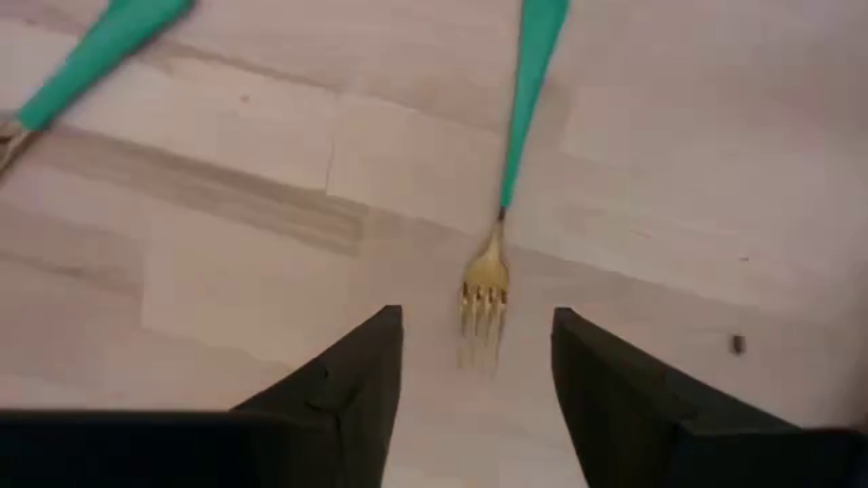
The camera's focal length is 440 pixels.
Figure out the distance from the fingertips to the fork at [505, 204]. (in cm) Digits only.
10.7
